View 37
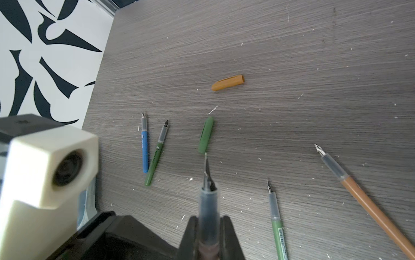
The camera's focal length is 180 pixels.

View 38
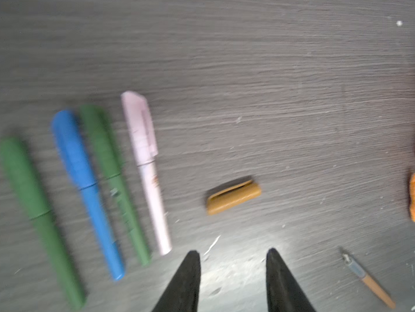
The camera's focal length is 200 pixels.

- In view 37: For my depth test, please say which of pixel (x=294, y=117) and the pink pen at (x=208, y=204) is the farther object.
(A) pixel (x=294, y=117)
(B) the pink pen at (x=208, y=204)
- A
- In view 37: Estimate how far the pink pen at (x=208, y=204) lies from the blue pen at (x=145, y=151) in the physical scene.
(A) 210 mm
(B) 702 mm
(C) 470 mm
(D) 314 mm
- D
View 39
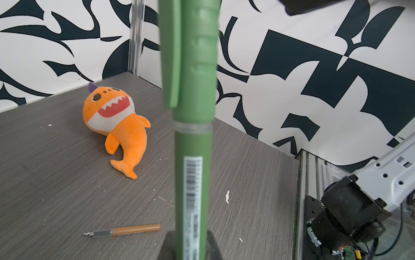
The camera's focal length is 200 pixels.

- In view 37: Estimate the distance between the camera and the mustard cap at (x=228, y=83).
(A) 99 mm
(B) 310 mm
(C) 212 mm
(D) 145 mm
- B
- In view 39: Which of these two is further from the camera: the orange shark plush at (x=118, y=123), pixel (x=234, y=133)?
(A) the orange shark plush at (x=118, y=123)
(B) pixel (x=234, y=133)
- B
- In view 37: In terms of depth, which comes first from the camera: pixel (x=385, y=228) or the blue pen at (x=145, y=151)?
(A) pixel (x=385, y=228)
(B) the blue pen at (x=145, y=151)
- A
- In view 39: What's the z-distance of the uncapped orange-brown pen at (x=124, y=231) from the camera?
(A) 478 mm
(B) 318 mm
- B
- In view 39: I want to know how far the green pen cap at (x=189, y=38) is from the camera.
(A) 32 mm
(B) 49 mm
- B
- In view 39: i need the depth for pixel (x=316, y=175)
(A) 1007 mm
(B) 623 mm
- B
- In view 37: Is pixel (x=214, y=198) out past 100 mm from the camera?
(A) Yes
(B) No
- B
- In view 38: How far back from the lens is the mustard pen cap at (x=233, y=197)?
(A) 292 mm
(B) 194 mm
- B
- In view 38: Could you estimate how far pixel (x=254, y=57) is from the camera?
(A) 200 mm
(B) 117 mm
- A
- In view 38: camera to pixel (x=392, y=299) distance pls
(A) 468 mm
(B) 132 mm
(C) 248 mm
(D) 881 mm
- C
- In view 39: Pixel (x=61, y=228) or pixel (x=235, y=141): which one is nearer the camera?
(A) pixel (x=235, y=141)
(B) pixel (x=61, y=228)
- B
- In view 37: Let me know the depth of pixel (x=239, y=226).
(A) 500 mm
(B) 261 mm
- B
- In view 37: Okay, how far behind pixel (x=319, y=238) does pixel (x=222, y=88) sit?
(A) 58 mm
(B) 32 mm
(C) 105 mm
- C
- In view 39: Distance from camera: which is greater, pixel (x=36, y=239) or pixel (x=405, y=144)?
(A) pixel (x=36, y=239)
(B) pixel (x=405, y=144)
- B
